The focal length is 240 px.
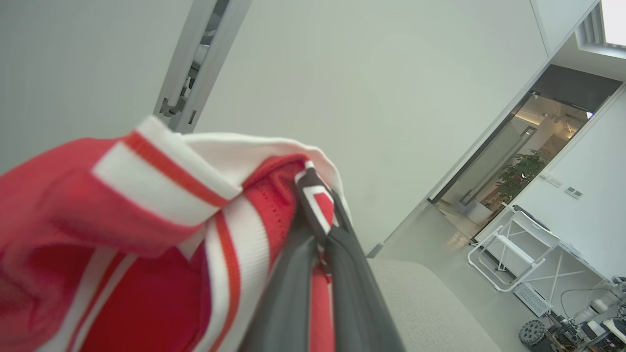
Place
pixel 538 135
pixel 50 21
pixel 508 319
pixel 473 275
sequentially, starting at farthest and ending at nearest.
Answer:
1. pixel 538 135
2. pixel 473 275
3. pixel 508 319
4. pixel 50 21

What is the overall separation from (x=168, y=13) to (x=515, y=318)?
306.6 cm

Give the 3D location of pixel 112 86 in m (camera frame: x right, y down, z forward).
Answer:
(-0.371, -0.166, 0.434)

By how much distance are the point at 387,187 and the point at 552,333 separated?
1817 millimetres

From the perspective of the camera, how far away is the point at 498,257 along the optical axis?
2681 mm

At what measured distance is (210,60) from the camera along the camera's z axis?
468 millimetres

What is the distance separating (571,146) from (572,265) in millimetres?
1211

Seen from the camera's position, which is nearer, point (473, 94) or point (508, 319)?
point (473, 94)

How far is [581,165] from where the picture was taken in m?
2.213

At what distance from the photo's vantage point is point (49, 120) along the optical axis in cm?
42.3

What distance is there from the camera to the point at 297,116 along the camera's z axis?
59.8 cm

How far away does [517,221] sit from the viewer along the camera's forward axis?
7.749 feet

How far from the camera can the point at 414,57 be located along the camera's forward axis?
0.604 m

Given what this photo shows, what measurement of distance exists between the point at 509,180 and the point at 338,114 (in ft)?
13.938

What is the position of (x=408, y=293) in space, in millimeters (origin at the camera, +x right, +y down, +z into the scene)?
(243, 299, 601)

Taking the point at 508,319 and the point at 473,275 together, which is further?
the point at 473,275

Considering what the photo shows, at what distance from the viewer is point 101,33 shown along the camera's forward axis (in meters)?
0.383

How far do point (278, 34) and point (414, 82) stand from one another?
38.8 cm

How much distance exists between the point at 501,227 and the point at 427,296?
2621 mm

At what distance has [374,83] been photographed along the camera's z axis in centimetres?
61.4

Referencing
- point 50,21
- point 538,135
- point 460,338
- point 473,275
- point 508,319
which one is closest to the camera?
point 50,21

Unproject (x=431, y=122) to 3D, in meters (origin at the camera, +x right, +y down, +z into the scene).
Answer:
(0.385, -0.169, 0.770)

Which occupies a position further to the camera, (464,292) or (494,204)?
(494,204)
